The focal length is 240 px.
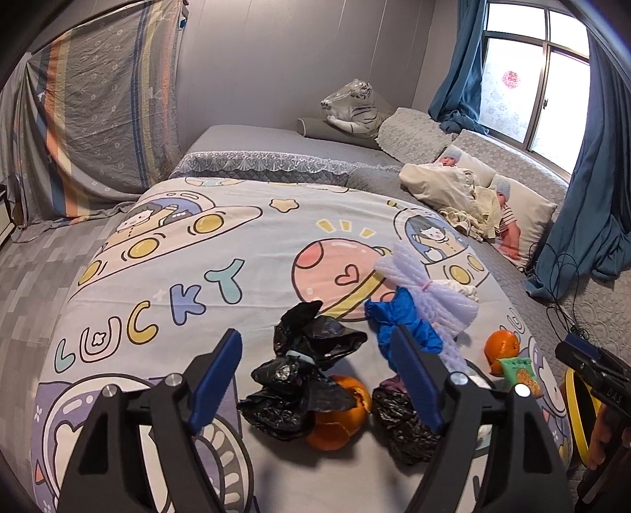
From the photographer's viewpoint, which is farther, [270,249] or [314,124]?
[314,124]

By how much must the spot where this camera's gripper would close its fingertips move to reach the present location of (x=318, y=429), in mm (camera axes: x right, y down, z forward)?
(2, 78, 12)

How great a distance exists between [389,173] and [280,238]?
45.18 inches

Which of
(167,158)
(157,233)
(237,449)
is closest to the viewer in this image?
(237,449)

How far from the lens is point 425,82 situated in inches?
68.29

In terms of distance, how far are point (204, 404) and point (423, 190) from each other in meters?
1.140

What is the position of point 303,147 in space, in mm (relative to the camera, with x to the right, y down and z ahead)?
(-83, -766, 1409)

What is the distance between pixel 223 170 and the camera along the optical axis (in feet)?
3.671

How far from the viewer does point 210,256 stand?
29.3 centimetres

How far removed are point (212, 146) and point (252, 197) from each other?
99.9 centimetres

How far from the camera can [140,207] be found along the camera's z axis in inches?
14.17

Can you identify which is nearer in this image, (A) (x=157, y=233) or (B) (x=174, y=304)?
(B) (x=174, y=304)

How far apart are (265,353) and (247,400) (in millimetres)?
69

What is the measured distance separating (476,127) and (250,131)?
1.687 m

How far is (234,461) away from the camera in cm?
13.0

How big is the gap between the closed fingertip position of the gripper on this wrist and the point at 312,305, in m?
0.070

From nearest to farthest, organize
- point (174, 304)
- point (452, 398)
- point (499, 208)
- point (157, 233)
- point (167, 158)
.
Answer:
1. point (452, 398)
2. point (174, 304)
3. point (157, 233)
4. point (499, 208)
5. point (167, 158)

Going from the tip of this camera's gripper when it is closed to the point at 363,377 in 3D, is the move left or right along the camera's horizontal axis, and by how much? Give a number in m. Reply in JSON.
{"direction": "right", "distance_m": 0.045}

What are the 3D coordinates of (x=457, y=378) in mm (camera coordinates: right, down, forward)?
(48, 37, 65)

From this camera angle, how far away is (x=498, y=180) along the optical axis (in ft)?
3.057

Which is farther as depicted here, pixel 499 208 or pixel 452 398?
pixel 499 208

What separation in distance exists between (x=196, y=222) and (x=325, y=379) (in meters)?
0.304

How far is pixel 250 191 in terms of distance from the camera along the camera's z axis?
1.491 ft

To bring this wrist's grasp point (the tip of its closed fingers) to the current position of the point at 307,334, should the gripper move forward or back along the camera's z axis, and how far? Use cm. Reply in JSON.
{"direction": "forward", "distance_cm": 5.4}

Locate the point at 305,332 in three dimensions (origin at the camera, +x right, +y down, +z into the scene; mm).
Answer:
(-9, 50, 186)

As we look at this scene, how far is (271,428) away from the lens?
132 millimetres

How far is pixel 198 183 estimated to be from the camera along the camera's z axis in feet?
1.515
